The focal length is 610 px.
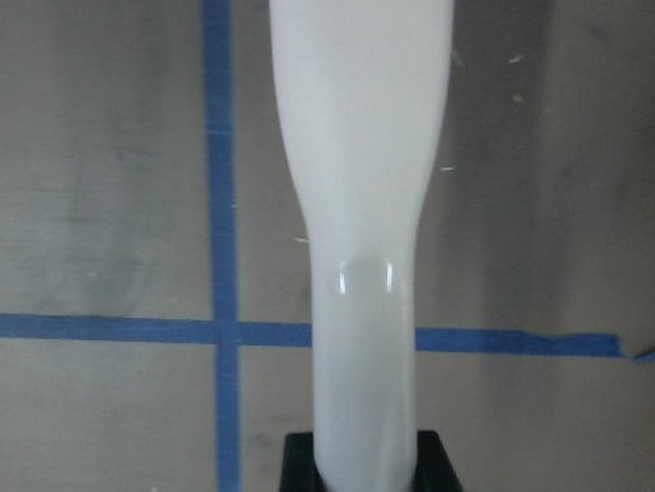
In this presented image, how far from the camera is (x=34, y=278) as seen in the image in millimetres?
230

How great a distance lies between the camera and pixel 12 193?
22.1cm

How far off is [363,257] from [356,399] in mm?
30

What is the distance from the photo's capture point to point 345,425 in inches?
5.15

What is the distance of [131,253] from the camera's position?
0.227 meters

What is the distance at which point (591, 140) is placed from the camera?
21.7 cm

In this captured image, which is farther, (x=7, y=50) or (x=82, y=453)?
(x=82, y=453)

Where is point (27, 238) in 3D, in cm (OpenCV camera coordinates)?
(-11.2, -0.3, 22.6)

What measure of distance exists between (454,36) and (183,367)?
0.158m

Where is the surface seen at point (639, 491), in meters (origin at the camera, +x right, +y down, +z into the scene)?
(0.130, 0.102, 0.256)

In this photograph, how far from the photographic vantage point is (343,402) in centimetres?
13.1

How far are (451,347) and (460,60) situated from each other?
0.350ft

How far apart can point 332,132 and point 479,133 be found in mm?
107

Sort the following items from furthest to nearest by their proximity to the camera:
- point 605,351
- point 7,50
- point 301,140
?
point 605,351, point 7,50, point 301,140

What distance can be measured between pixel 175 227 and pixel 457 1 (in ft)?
0.412

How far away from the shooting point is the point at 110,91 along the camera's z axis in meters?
0.212

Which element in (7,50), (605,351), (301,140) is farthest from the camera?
(605,351)

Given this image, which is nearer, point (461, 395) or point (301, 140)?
point (301, 140)

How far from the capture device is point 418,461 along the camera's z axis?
0.473 feet

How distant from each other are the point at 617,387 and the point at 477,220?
3.53 inches

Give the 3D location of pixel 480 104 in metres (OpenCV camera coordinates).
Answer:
(0.053, -0.049, 0.214)

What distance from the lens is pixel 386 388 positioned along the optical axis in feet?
0.430
